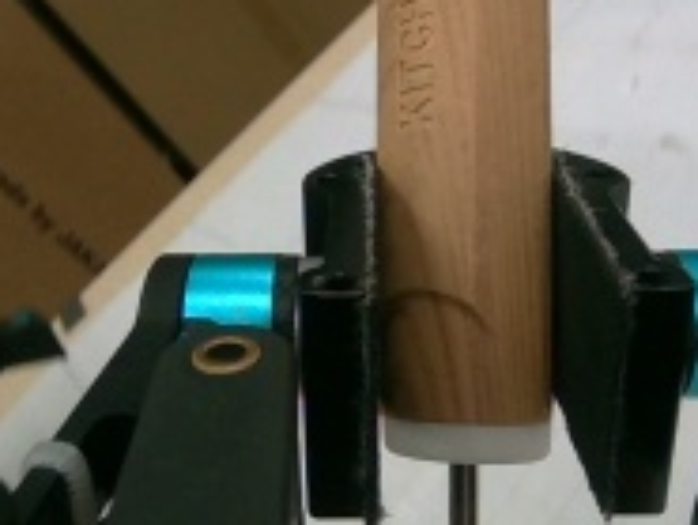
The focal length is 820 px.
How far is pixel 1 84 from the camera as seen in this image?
1.824 m

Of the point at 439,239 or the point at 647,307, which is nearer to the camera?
the point at 647,307

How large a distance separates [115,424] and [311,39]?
213.1 centimetres

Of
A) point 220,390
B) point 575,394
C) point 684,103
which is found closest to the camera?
point 220,390

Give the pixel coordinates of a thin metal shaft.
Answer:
[454, 523]

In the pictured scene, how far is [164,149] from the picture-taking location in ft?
6.762

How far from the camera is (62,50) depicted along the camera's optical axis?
1862 millimetres

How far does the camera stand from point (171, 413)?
62 mm

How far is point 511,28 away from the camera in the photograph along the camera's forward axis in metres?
0.098

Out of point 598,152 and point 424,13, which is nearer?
point 424,13

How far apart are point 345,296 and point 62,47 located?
1973 millimetres

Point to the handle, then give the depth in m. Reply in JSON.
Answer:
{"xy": [462, 81], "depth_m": 0.098}

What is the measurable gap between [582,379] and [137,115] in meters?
2.039

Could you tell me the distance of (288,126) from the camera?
1.973 feet

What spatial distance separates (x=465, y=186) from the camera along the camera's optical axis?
0.317 ft

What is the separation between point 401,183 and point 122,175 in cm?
201.3

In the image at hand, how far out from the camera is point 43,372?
58.0 centimetres

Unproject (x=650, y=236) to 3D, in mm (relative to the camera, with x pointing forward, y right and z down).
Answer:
(311, 116, -10)

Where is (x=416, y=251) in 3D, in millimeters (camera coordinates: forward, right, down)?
(98, 8, -1)
